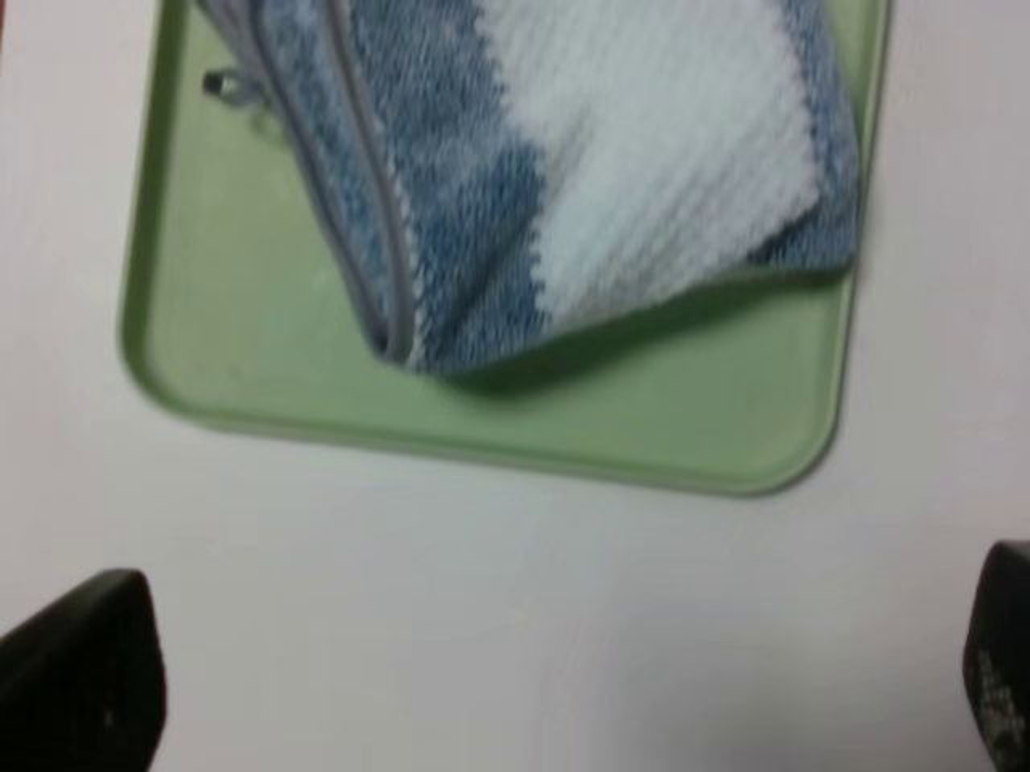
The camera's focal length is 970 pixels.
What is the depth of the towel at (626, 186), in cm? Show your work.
Actual size ≈ 18.2 cm
Edges: (308, 186), (858, 186)
Apparent size = 858 - 308 = 550 px
Distance = focal length × actual size / apparent size = 970 × 18.2 / 550 = 32.1 cm
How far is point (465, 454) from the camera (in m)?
0.37
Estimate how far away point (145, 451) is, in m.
0.39
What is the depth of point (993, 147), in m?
0.36
